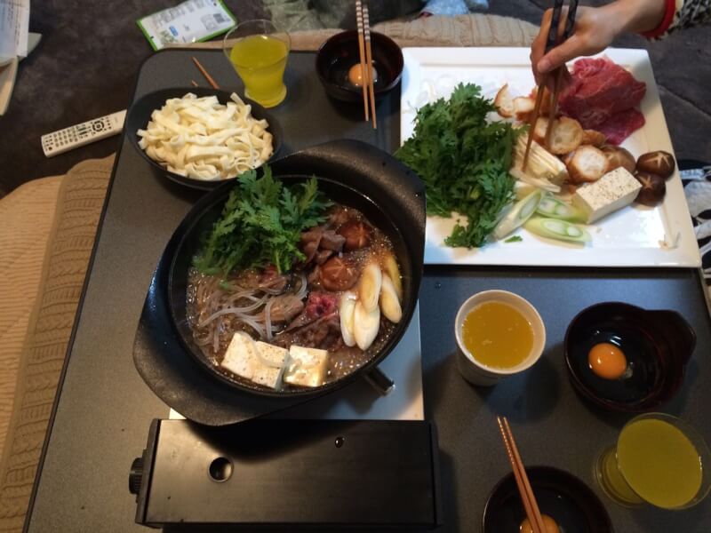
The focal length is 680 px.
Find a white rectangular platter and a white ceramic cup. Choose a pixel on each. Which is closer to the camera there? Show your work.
White rectangular platter: pixel (613, 229), depth ≈ 78.9 cm
White ceramic cup: pixel (482, 369), depth ≈ 64.8 cm
Comparison: 64.8 < 78.9
Closer to the camera: white ceramic cup
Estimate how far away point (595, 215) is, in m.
0.782
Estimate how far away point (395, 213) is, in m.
0.683
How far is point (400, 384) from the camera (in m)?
0.691
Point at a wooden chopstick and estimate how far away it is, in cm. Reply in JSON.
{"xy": [369, 66], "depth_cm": 86.0}
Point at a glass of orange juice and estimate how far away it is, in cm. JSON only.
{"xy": [259, 59], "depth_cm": 86.8}
